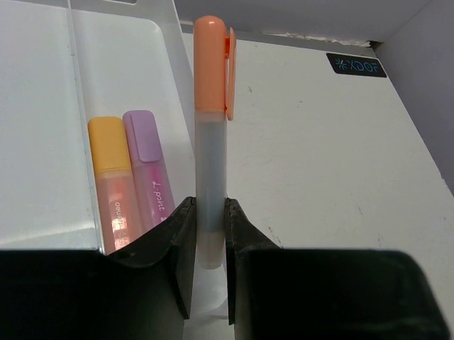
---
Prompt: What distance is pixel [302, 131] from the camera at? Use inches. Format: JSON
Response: {"value_in": 11.5}

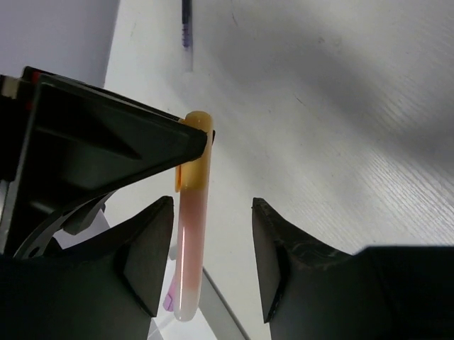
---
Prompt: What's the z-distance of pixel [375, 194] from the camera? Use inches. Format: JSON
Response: {"value_in": 8.9}

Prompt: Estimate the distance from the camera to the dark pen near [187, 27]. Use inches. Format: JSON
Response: {"value_in": 13.2}

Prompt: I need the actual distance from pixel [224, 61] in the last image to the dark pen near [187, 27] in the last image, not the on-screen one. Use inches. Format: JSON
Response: {"value_in": 2.8}

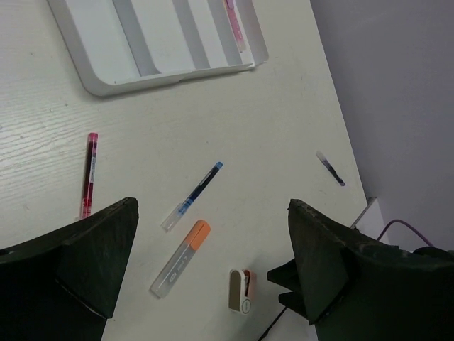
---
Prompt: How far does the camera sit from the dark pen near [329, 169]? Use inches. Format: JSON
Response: {"value_in": 27.6}

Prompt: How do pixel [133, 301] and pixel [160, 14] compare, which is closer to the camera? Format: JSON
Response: {"value": "pixel [133, 301]"}

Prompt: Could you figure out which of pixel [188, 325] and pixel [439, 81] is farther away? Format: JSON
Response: {"value": "pixel [439, 81]"}

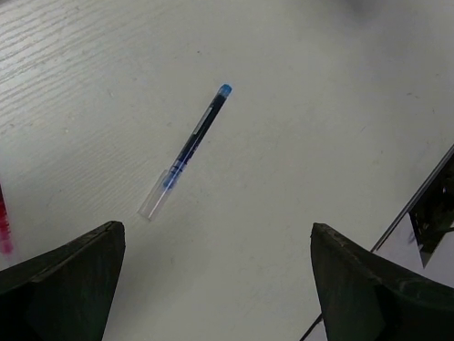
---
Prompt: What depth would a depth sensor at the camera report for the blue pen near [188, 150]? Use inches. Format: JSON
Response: {"value_in": 12.5}

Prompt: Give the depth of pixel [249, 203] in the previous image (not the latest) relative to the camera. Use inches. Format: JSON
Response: {"value_in": 19.4}

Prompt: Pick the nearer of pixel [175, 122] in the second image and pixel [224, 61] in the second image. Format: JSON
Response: {"value": "pixel [175, 122] in the second image"}

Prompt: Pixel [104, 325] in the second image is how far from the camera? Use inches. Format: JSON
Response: {"value_in": 2.8}

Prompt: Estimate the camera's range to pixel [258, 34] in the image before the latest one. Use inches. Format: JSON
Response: {"value_in": 20.6}

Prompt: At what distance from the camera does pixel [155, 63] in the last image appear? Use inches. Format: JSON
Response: {"value_in": 11.9}

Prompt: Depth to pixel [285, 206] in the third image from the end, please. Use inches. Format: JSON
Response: {"value_in": 11.5}

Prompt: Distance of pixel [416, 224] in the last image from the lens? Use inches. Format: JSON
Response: {"value_in": 21.7}

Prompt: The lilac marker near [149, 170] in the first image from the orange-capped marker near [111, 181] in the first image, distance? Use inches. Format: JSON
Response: {"value_in": 1.0}

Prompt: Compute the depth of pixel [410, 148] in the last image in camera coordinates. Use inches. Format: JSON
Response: {"value_in": 21.0}

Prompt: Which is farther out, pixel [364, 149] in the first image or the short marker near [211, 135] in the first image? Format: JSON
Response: {"value": "pixel [364, 149] in the first image"}

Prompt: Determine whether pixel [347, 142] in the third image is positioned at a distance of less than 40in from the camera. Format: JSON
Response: {"value": true}

